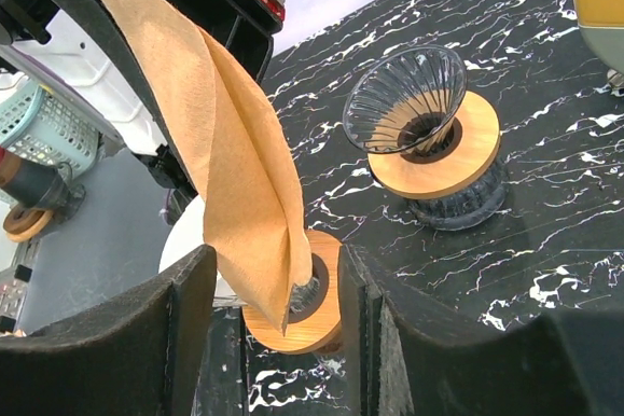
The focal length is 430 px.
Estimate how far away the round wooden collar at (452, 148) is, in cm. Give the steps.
Physical span ≈ 11.2 cm
Edge pixels: (388, 189), (498, 119)
Apparent span = sqrt((498 - 388)^2 + (189 - 119)^2) = 130 px
Distance from the camera = focal length * physical span / apparent span = 430 * 11.2 / 130 = 37.0 cm
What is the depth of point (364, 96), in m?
0.39
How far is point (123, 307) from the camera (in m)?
0.09
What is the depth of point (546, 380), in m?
0.04
